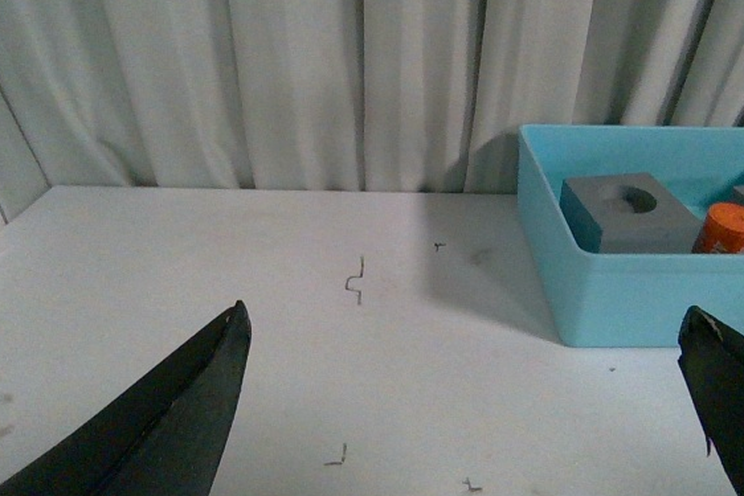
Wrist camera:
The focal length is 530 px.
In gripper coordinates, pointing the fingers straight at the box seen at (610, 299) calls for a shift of 5.8 inches right and 7.8 inches down.
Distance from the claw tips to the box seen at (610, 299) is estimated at 13.3 inches.
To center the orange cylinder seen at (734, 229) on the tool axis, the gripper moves 10.7 inches right and 6.9 inches down.
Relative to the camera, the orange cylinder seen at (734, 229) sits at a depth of 17.6 inches.
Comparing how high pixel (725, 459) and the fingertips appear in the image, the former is lower.
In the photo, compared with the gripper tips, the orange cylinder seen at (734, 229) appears higher.
